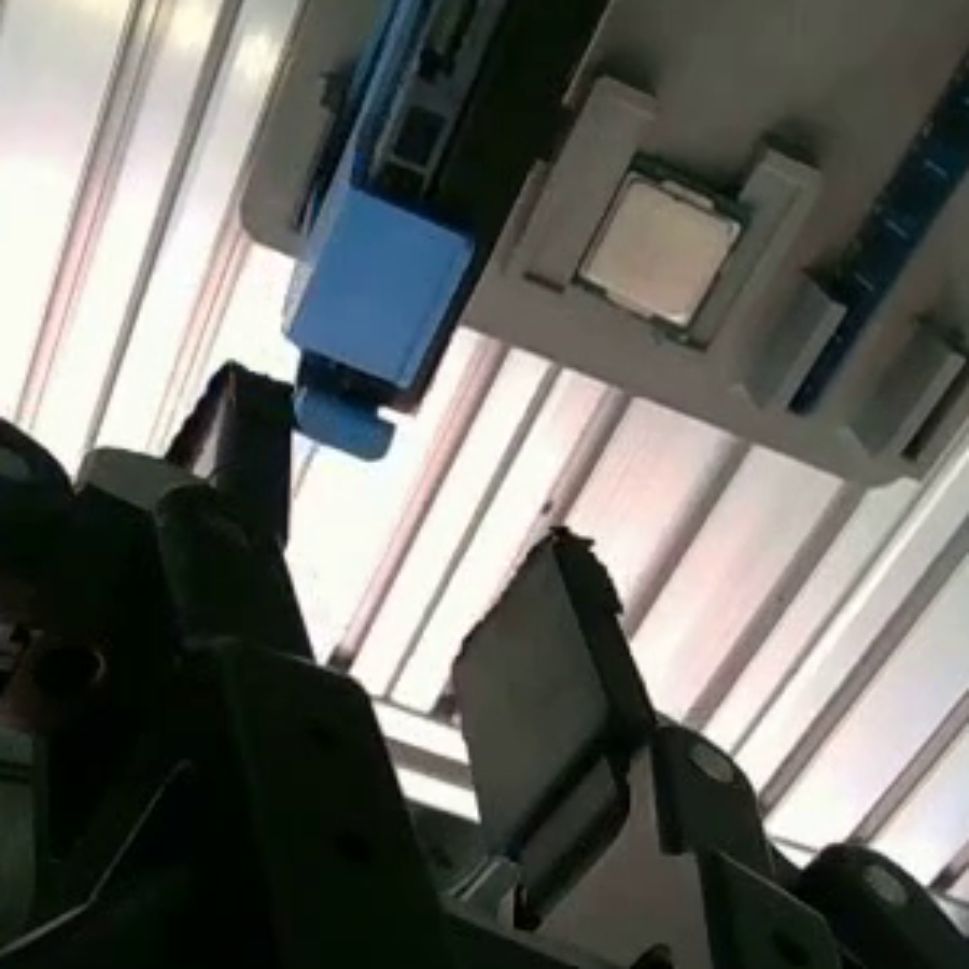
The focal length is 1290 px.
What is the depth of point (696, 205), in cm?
32.9
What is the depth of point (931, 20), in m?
0.31
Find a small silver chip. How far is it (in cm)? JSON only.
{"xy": [660, 247], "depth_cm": 33.5}
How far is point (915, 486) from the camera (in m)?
0.39
